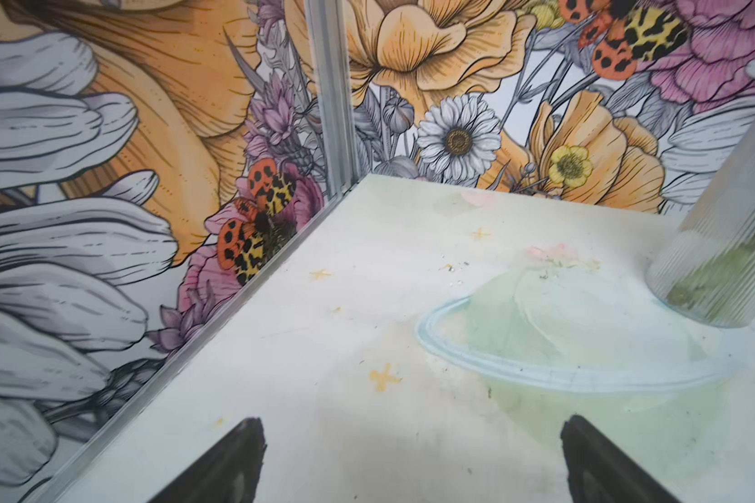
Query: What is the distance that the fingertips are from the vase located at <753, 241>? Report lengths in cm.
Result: The vase located at <753, 241> is 31.1 cm away.
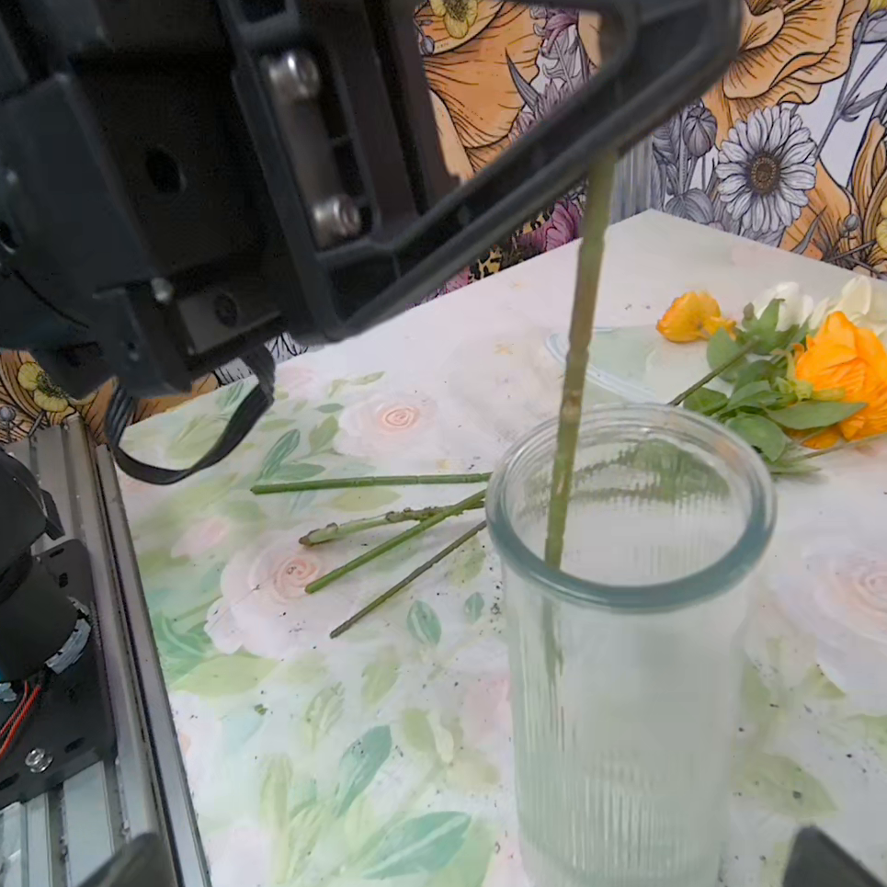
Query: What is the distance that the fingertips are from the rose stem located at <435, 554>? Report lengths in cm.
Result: The rose stem located at <435, 554> is 33.2 cm away.
